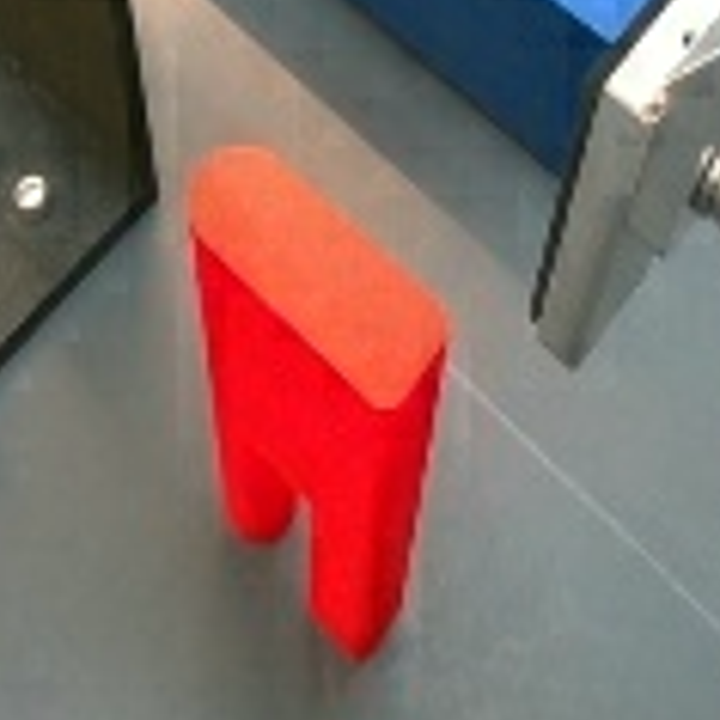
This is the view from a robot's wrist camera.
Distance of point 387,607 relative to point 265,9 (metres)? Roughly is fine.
Close to 0.18 m.
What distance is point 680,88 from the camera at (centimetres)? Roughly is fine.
I'd say 11 cm.
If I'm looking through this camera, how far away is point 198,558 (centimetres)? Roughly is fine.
The depth is 25 cm.
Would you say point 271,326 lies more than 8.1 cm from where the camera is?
yes
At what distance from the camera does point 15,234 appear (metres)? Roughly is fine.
Roughly 0.28 m from the viewpoint.
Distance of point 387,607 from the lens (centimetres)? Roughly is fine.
The depth is 23 cm.
